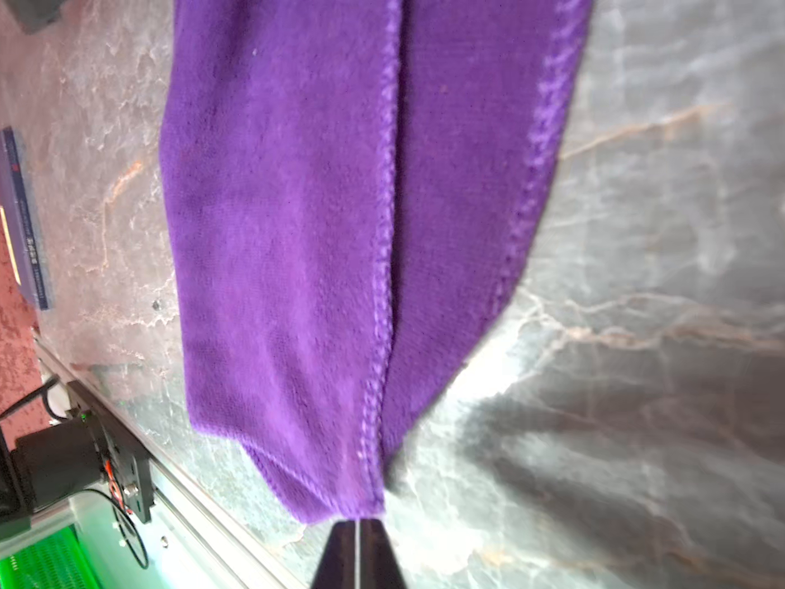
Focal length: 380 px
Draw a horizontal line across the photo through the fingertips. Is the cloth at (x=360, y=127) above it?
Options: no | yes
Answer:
yes
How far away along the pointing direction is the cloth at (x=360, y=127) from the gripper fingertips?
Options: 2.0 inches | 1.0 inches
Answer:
2.0 inches
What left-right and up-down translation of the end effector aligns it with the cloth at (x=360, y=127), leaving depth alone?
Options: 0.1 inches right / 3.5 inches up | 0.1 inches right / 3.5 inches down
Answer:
0.1 inches right / 3.5 inches up
